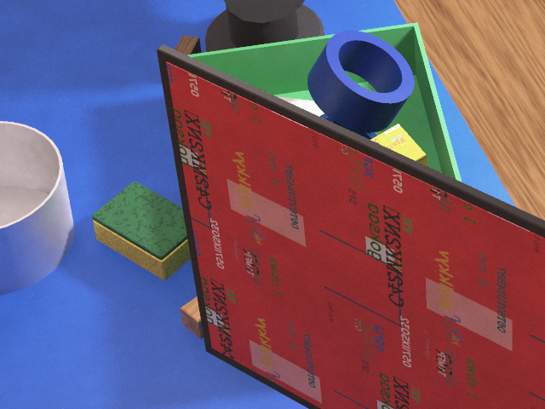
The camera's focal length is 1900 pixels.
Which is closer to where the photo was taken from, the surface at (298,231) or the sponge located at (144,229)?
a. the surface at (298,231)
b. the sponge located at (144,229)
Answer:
a. the surface at (298,231)
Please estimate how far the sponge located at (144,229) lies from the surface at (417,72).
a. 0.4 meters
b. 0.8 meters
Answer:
a. 0.4 meters
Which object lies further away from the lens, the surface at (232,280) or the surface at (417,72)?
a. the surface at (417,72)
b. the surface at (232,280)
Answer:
a. the surface at (417,72)
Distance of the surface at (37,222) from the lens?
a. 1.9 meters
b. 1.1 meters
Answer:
a. 1.9 meters
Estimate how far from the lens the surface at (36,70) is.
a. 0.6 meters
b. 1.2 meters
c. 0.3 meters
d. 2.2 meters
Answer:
d. 2.2 meters
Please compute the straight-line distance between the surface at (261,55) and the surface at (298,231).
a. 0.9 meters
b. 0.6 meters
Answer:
b. 0.6 meters
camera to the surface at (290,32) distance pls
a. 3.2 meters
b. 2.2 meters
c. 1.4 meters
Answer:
b. 2.2 meters
